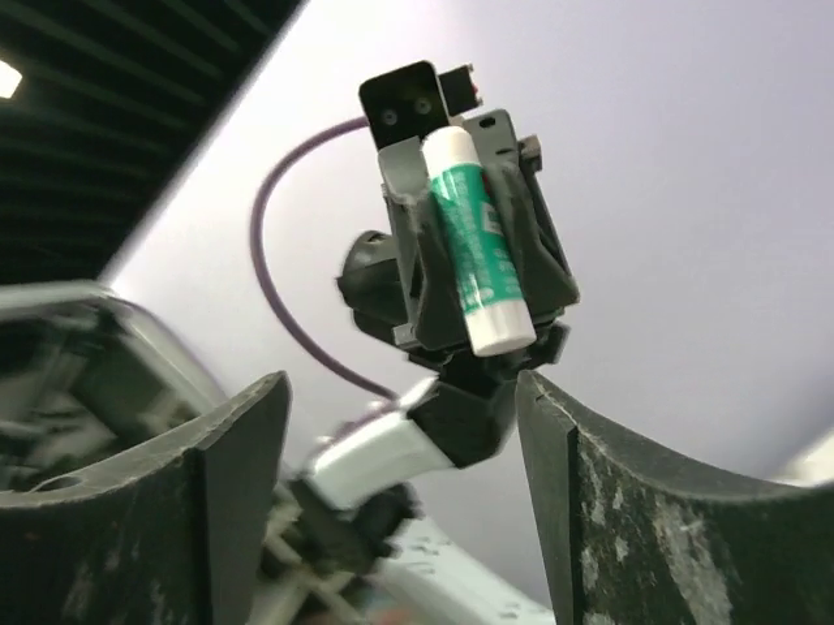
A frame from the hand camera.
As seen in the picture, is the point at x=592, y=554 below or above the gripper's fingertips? Below
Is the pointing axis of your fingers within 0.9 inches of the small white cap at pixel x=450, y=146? No
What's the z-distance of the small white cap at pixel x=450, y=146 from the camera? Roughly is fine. 7 inches
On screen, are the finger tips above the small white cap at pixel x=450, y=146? No
